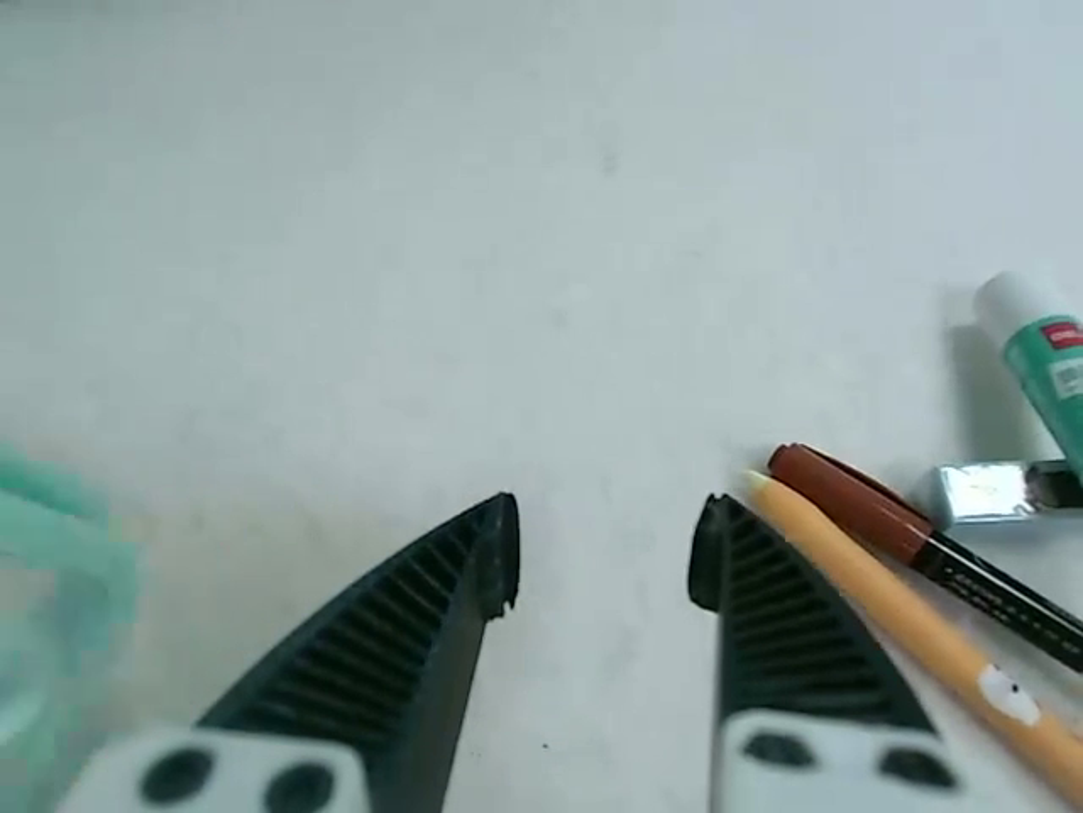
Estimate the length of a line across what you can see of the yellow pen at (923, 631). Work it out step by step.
Actual span: about 1.2 cm
Edge pixels: (906, 651), (940, 613)
Apparent span = sqrt((940 - 906)^2 + (651 - 613)^2) = 51 px
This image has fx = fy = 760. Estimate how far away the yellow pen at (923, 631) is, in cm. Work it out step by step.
Depth = focal length * actual span / apparent span = 760 * 1.2 / 51 = 17.9 cm
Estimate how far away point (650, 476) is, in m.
0.223
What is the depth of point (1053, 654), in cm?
17.3
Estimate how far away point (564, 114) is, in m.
0.296
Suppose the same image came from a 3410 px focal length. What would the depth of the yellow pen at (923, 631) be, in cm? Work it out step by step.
Depth = focal length * actual span / apparent span = 3410 * 1.2 / 51 = 80.2 cm
